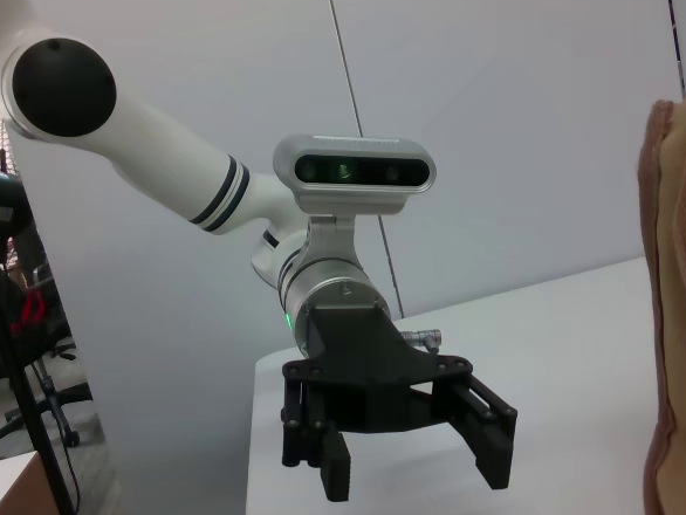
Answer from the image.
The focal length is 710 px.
Who's farther from the camera here, the spot at pixel (x=631, y=445) or the spot at pixel (x=417, y=237)? Answer in a sentence. -> Between the spot at pixel (x=631, y=445) and the spot at pixel (x=417, y=237), the more distant from the lens is the spot at pixel (x=417, y=237).
What's the distance to the spot at pixel (x=110, y=267) from the camera position? Use millimetres. Answer in a sentence. -> Looking through the camera, the spot at pixel (x=110, y=267) is about 845 mm away.
Find the distance between the spot at pixel (x=631, y=469) and the camera. Use millimetres. Answer in a sentence. -> In camera coordinates, the spot at pixel (x=631, y=469) has a depth of 449 mm.
From this vantage point, how far off is the spot at pixel (x=130, y=419)? Use millimetres. Answer in a sentence. -> Seen from the camera, the spot at pixel (x=130, y=419) lies at a depth of 879 mm.
Estimate the distance between the camera and the spot at pixel (x=429, y=266). Use millimetres. Answer in a sentence. -> The range from the camera to the spot at pixel (x=429, y=266) is 880 mm.
Camera distance of the spot at pixel (x=555, y=61)? Use millimetres. Answer in a sentence. -> The depth at the spot at pixel (x=555, y=61) is 856 mm.
